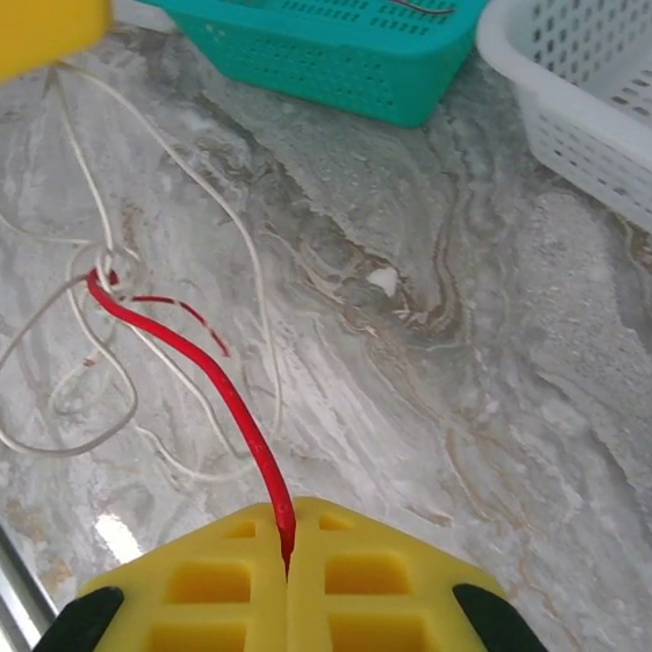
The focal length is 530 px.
how much the gripper must go left-right, up-down and front-back for touching the white basket at pixel (x=611, y=75) in m?
It's 0.223 m to the right, 0.074 m up and 0.321 m forward.
how much do we translate the arm in the plane normal to the approach direction to target the teal basket at pixel (x=382, y=60)
I need it in m.
0.061 m to the right and 0.081 m up to line up with the teal basket at pixel (x=382, y=60).
